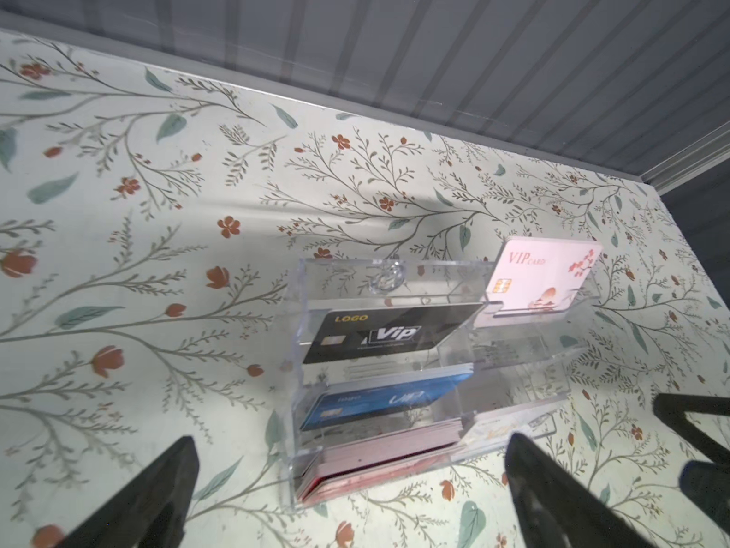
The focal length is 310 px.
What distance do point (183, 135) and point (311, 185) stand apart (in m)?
0.108

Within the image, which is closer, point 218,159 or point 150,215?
point 150,215

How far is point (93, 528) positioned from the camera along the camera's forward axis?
0.195 feet

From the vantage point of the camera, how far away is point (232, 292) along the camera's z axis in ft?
0.692

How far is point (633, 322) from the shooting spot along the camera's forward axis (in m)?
0.391

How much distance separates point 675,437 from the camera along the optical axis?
337 mm

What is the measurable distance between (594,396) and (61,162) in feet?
1.565

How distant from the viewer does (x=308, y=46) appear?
31.6 centimetres

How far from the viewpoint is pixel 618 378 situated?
0.338 meters

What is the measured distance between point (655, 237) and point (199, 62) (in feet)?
2.191

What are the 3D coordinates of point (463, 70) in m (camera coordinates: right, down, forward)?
(0.114, -0.223, 0.371)

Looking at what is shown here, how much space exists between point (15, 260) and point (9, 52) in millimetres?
159

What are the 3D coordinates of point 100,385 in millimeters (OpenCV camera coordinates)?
(-145, 57, 162)

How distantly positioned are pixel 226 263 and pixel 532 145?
0.498 meters

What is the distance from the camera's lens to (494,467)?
0.240m

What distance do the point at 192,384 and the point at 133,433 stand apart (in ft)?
0.113

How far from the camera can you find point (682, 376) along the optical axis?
386 millimetres

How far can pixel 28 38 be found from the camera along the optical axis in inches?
8.73

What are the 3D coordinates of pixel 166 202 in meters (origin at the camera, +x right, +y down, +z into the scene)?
(-0.144, -0.048, 0.216)

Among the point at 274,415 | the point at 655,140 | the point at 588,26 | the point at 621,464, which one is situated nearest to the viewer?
the point at 274,415

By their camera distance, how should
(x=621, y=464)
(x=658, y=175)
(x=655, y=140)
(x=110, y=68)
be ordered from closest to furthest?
(x=110, y=68), (x=621, y=464), (x=655, y=140), (x=658, y=175)

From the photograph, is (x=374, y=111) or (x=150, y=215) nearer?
(x=150, y=215)

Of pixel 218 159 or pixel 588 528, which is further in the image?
pixel 218 159
